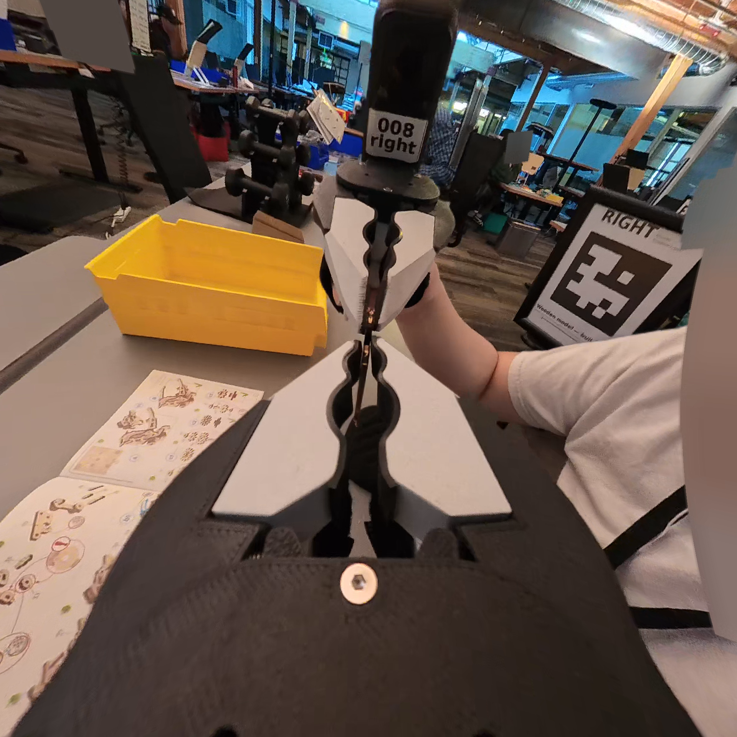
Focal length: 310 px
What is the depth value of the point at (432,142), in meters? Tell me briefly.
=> Seen from the camera, the point at (432,142) lies at a depth of 1.571 meters.
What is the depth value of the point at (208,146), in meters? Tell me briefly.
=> Seen from the camera, the point at (208,146) lies at a depth of 3.667 meters.
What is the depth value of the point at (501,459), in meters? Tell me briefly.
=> Seen from the camera, the point at (501,459) lies at a depth of 0.076 meters.
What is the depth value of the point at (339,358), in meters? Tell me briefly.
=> Seen from the camera, the point at (339,358) lies at a depth of 0.116 meters.
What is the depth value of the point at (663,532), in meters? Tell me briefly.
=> Seen from the camera, the point at (663,532) lies at a depth of 0.249 meters.
